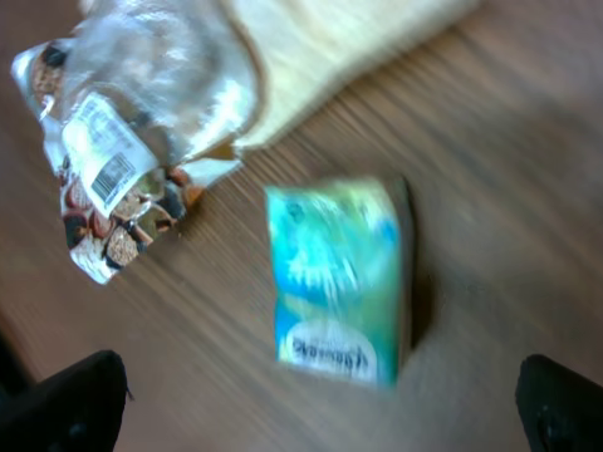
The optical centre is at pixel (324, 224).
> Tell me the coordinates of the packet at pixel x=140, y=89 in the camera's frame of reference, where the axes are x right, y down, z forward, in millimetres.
(-86, -63, 190)
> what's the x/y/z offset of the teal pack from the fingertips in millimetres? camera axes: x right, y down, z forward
(5, -31, 46)
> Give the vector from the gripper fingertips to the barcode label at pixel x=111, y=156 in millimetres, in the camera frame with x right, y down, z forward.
(-100, -67, 96)
